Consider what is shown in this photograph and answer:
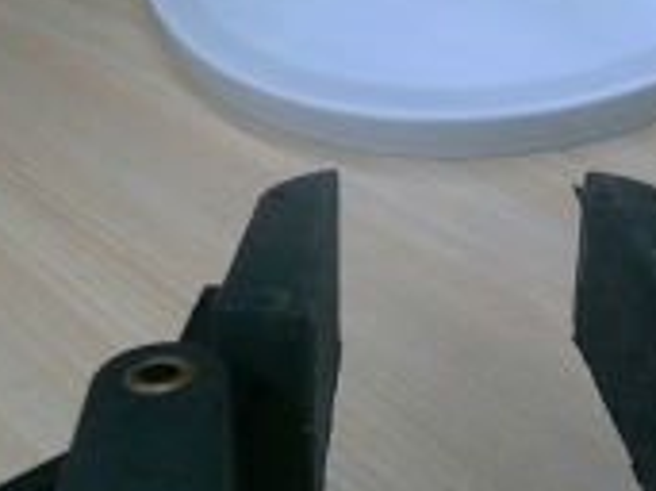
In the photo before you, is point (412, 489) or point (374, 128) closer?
point (412, 489)

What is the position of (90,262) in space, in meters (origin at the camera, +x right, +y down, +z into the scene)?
(-0.055, 0.004, 0.199)

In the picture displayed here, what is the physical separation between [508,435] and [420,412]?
0.017 metres

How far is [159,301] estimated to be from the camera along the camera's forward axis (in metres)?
0.188

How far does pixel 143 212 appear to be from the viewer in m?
0.205

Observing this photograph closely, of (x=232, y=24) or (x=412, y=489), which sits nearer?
(x=412, y=489)

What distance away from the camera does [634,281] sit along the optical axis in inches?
3.09

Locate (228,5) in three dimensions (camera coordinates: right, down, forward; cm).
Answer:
(-2.8, -6.7, 23.2)

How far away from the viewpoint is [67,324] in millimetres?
190

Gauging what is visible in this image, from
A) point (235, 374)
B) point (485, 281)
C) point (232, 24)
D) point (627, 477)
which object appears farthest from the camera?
point (232, 24)

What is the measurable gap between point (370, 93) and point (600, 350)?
11.9cm

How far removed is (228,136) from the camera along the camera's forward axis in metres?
0.215

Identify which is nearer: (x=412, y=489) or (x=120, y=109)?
(x=412, y=489)

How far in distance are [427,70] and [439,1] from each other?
0.027 m

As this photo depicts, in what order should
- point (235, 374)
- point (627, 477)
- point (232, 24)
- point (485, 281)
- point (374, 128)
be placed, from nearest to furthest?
point (235, 374), point (627, 477), point (485, 281), point (374, 128), point (232, 24)

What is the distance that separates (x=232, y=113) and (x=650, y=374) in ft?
0.528

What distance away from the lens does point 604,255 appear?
3.39 inches

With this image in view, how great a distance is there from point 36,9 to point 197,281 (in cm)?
13.0

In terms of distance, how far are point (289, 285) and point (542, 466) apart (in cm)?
9.5

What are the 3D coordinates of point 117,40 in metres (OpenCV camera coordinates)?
(-0.062, -0.061, 0.249)

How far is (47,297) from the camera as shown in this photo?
19.6 cm

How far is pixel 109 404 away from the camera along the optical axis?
6.6cm

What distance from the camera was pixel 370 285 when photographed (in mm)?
179
